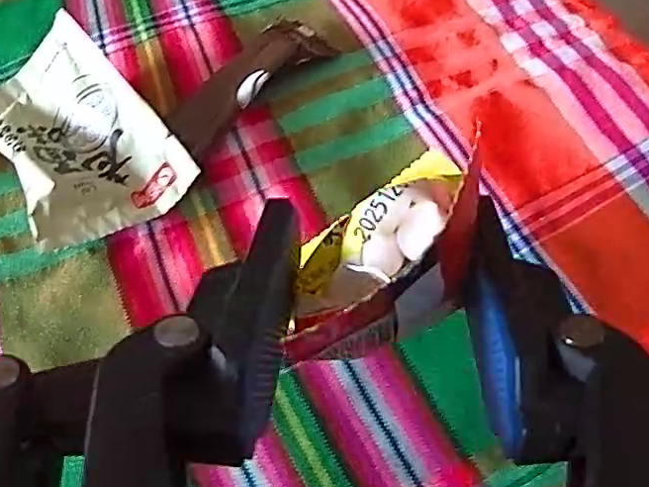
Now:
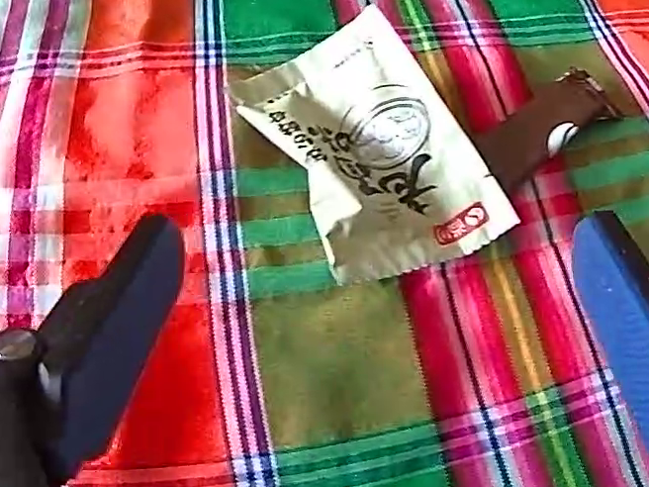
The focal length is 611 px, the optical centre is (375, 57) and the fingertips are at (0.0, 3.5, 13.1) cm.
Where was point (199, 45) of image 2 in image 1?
out of view
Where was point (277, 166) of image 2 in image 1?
[6, 168]
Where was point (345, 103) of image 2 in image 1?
[56, 102]
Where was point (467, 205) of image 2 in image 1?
[157, 167]
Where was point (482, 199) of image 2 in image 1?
[167, 159]
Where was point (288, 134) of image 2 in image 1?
[2, 136]
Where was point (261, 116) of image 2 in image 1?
out of view
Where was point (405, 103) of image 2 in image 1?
[95, 88]
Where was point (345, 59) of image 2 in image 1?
[50, 63]
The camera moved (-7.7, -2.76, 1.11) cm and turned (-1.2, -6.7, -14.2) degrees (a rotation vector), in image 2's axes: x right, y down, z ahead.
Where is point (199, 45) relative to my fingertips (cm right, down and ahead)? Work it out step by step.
Match in image 1: out of view, so can't triangulate
Depth ≈ 20.7 cm
Right of the camera ≈ -6.1 cm
Down from the camera ≈ -0.5 cm
From the fingertips = (right, down, depth) - fingertips = (-6.1, -0.5, 20.7) - (0.0, 3.5, 13.1) = (-6.1, -4.0, 7.6) cm
Would closing now pinch that exact spot? no
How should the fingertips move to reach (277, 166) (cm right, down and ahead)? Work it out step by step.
Match in image 1: (6, 168)
Lens distortion: too large to triangulate
Depth ≈ 17.8 cm
Right of the camera = (x - centre x) · depth / focal length = (277 - 375) · 17.8 / 611 = -2.9 cm
Down from the camera = (y - centre y) · depth / focal length = (166 - 57) · 17.8 / 611 = 3.2 cm
From the fingertips = (right, down, depth) - fingertips = (-2.9, 3.2, 17.8) - (0.0, 3.5, 13.1) = (-2.9, -0.3, 4.7) cm
Would closing now pinch that exact spot? no
